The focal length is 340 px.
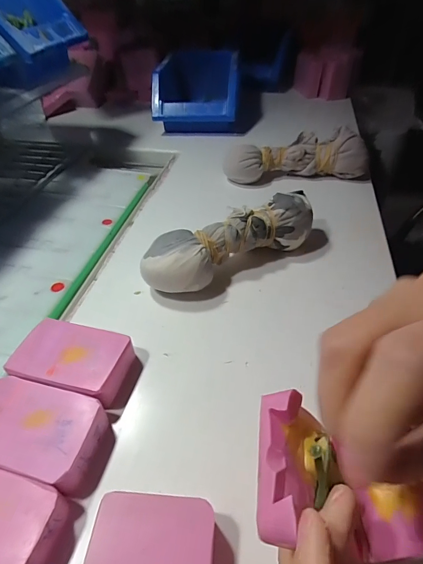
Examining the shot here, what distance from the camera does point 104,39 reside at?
2.241ft

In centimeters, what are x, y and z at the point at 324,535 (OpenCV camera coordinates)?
(3.5, 7.9, 10.6)

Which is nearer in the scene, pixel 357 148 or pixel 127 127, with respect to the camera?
pixel 357 148

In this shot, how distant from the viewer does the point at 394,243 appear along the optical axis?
852 mm

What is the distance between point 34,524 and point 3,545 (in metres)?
0.014

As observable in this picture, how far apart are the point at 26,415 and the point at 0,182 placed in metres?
0.348

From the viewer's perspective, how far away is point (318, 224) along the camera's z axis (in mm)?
354

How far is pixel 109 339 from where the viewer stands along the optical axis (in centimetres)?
22.9

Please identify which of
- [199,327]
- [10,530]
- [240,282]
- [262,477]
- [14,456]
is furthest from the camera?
[240,282]

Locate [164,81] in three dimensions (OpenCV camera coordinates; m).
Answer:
(-0.083, -0.356, 0.603)

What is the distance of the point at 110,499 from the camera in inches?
6.30

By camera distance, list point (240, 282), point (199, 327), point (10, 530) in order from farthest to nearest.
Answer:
point (240, 282) → point (199, 327) → point (10, 530)

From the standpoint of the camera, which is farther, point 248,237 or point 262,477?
point 248,237

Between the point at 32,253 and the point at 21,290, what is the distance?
48 mm

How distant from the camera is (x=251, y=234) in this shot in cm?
28.4

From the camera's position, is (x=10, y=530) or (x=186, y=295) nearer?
(x=10, y=530)

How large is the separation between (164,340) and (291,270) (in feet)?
0.428

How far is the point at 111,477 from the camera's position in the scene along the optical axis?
0.605 feet

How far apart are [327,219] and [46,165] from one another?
373mm

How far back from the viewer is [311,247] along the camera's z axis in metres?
0.323

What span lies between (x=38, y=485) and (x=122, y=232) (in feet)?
0.790

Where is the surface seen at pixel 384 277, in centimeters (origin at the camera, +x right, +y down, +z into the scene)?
(14.3, -0.3, 28.1)

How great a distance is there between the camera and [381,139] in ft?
2.132
